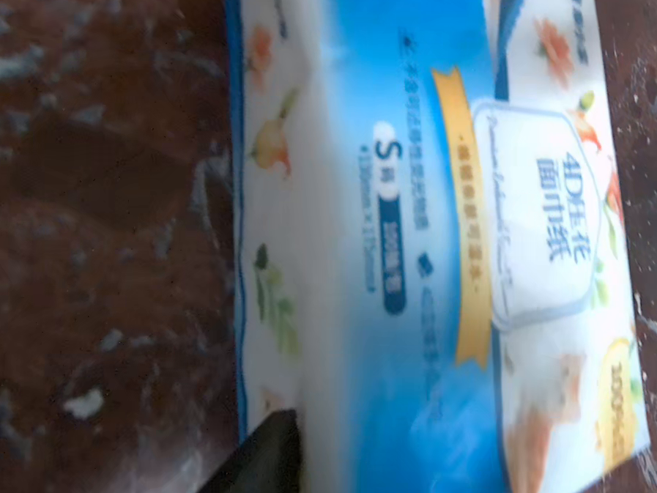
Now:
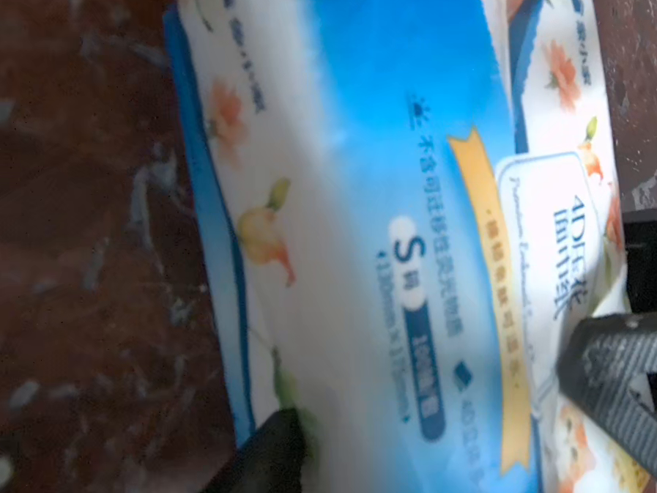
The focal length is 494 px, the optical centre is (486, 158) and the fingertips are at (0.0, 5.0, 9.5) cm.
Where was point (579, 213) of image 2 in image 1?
[574, 172]
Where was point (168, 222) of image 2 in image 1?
[221, 204]
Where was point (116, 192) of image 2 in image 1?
[181, 180]
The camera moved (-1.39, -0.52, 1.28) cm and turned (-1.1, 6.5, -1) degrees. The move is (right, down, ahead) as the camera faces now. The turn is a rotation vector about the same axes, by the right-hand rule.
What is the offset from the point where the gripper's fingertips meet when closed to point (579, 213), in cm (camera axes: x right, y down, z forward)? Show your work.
Match in image 1: (574, 172)
Lens distortion: small
Without the rotation = (574, 172) rotated by (1.1, -6.5, 1) degrees = (517, 163)
Parallax in x = 517 - 579 = -62 px
Pixels from centre = 517 - 486 = 31 px
Depth = (focal length × move right - pixels from centre × move ahead) / parallax = (494 × (-1.39) - 31 × 1.28) / (-62) = (-686.66 - 39.68) / (-62) = -726.34 / (-62) = 11.7 cm
Right of the camera = (x - centre x) × depth / focal length = (579 - 486) × 11.7 / 494 = 2.2 cm
Down from the camera = (y - centre y) × depth / focal length = (213 - 158) × 11.7 / 494 = 1.3 cm
Offset = (right, down, depth) - fingertips = (2.2, 1.3, 11.7) - (0.0, 5.0, 9.5) = (2.2, -3.7, 2.2) cm
Between the fingers? no
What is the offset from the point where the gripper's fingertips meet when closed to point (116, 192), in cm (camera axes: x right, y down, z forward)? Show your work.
Match in image 1: (181, 180)
Lens distortion: small
Without the rotation = (181, 180) rotated by (1.1, -6.5, 1) degrees = (97, 166)
Parallax in y = 166 - 192 = -26 px
Pixels from centre = 166 - 158 = 8 px
Depth = (focal length × move down - pixels from centre × move ahead) / parallax = (494 × (-0.52) - 8 × 1.28) / (-26) = (-256.88 - 10.24) / (-26) = -267.12 / (-26) = 10.3 cm
Right of the camera = (x - centre x) × depth / focal length = (116 - 486) × 10.3 / 494 = -7.7 cm
Down from the camera = (y - centre y) × depth / focal length = (192 - 158) × 10.3 / 494 = 0.7 cm
Offset = (right, down, depth) - fingertips = (-7.7, 0.7, 10.3) - (0.0, 5.0, 9.5) = (-7.7, -4.3, 0.8) cm
Between the fingers? no
